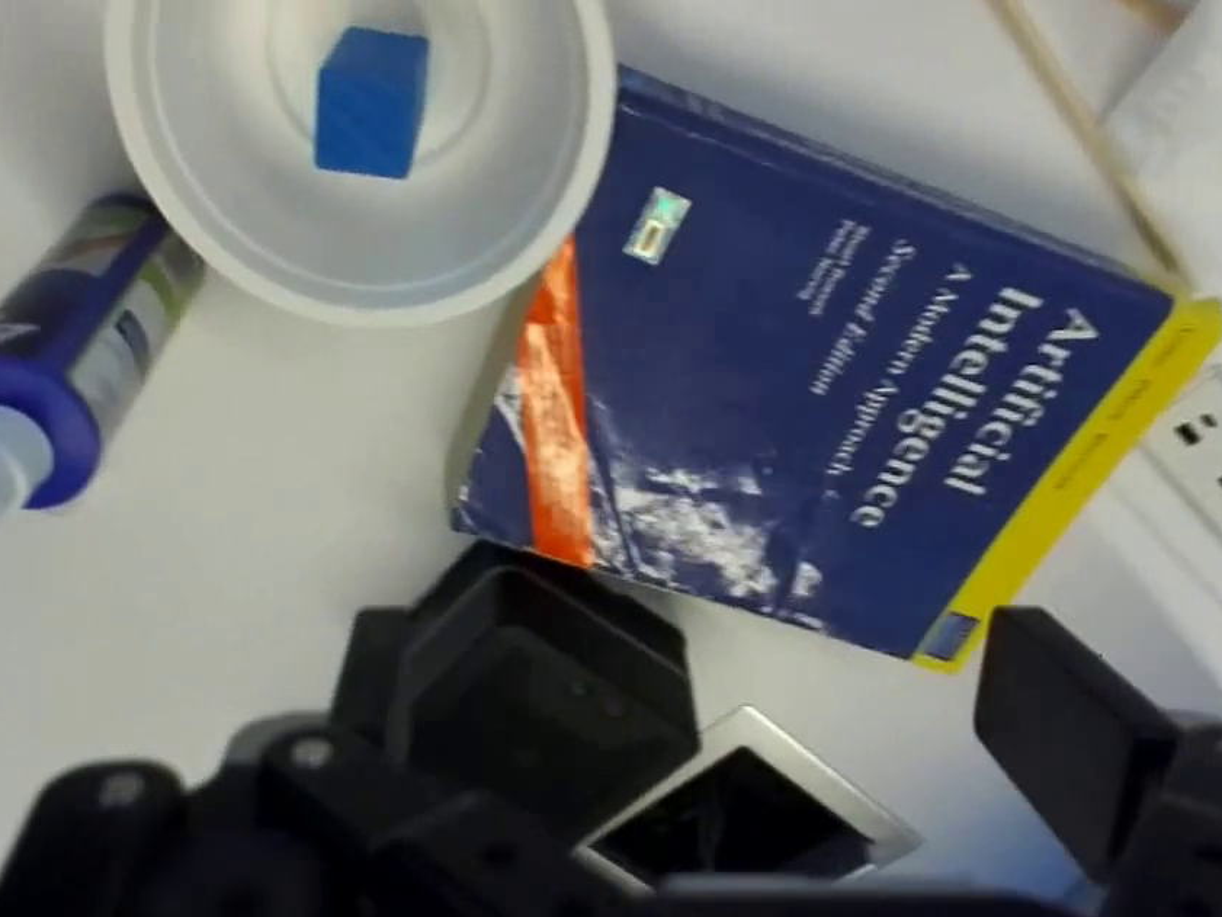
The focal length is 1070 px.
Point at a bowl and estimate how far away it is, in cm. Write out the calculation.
Pixel: (497, 160)
Edge pixels: (132, 162), (602, 162)
Apparent span = 602 − 132 = 470 px
True span ≈ 15.4 cm
Distance from the camera = focal length × true span / apparent span = 1070 × 15.4 / 470 = 35.1 cm
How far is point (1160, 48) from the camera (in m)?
0.372
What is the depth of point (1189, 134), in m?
0.376
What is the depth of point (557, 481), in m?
0.431
